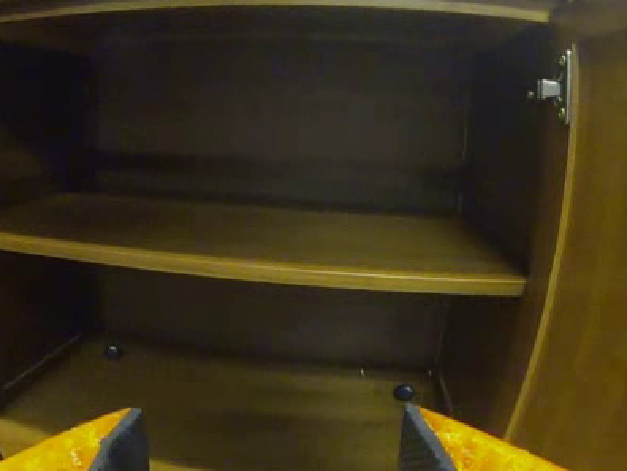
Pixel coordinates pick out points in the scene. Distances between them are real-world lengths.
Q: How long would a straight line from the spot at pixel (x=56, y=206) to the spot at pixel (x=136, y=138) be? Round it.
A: About 20 cm.
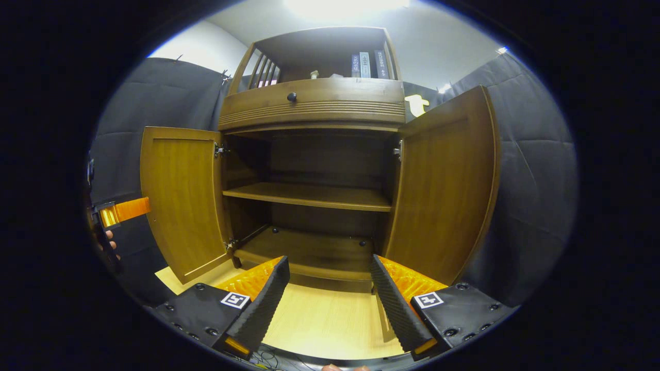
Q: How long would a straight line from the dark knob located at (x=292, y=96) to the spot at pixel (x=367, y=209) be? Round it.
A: About 39 cm.
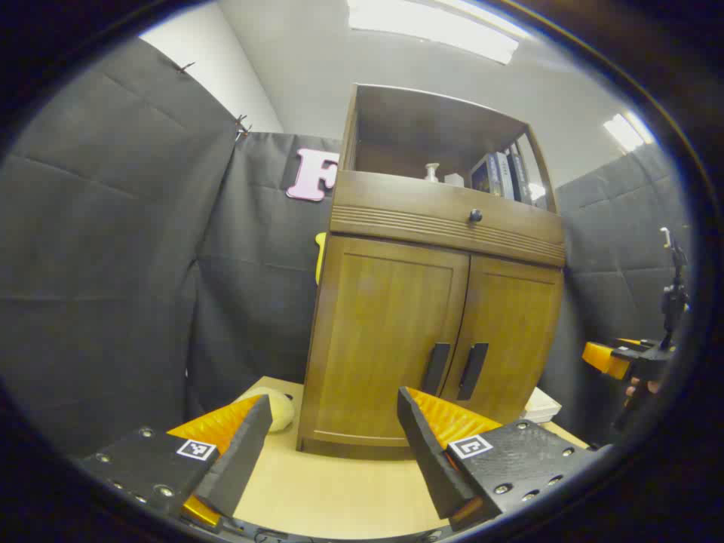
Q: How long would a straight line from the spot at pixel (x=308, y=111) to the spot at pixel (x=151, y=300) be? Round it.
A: About 256 cm.
